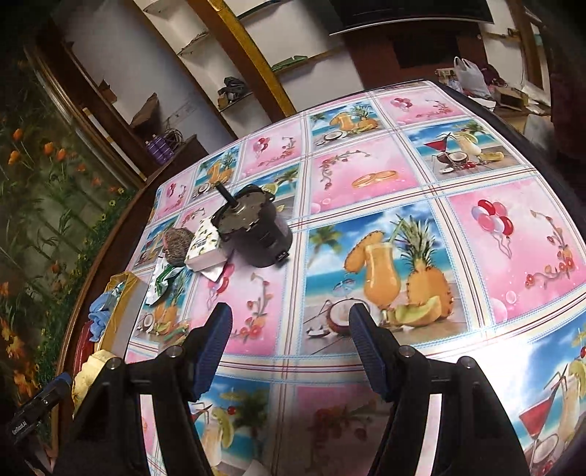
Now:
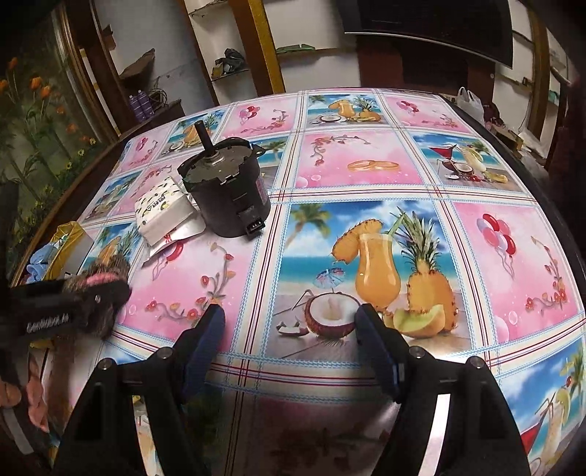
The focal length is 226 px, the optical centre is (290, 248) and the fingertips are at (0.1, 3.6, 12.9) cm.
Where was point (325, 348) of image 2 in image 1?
[343, 343]
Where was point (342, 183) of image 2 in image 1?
[349, 202]
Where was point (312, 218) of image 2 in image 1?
[327, 239]
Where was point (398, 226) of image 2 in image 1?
[397, 232]
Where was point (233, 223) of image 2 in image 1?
[264, 256]
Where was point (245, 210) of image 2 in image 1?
[271, 245]
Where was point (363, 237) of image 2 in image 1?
[368, 248]
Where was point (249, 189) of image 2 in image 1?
[271, 227]
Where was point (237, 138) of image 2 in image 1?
[253, 184]
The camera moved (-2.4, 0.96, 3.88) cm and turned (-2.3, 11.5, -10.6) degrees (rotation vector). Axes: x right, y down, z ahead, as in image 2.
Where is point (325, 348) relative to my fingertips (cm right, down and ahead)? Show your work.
Match in image 1: (343, 343)
Lens distortion: small
Corrected for the turn = (343, 343) rotated by (2.3, -11.5, 10.6) degrees = (280, 335)
Parallax in x = 280 - 325 = -45 px
Pixels from centre = 280 - 290 = -10 px
Depth = (focal length * move right - pixels from centre * move ahead) / parallax = (226 * (-2.4) - (-10) * 3.88) / (-45) = (-542.4 - (-38.8)) / (-45) = -503.6 / (-45) = 11.2 cm
Right of the camera: about 1.9 cm
Down from the camera: about 5.4 cm
Offset = (right, down, depth) - fingertips = (1.9, 5.4, 11.2) - (0.1, 3.6, 12.9) = (1.8, 1.8, -1.7) cm
Between the fingers? maybe
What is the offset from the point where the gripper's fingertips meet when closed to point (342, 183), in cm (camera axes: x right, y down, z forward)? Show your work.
Match in image 1: (349, 202)
Lens distortion: small
Corrected for the turn = (349, 202) rotated by (2.3, -11.5, 10.6) degrees = (311, 202)
Parallax in x = 311 - 342 = -31 px
Pixels from centre = 311 - 290 = 21 px
Depth = (focal length * move right - pixels from centre * move ahead) / parallax = (226 * (-2.4) - 21 * 3.88) / (-31) = (-542.4 - 81.48) / (-31) = -623.88 / (-31) = 20.1 cm
Right of the camera: about 4.9 cm
Down from the camera: about -6.1 cm
Offset = (right, down, depth) - fingertips = (4.9, -6.1, 20.1) - (0.1, 3.6, 12.9) = (4.8, -9.7, 7.2) cm
Between the fingers? no
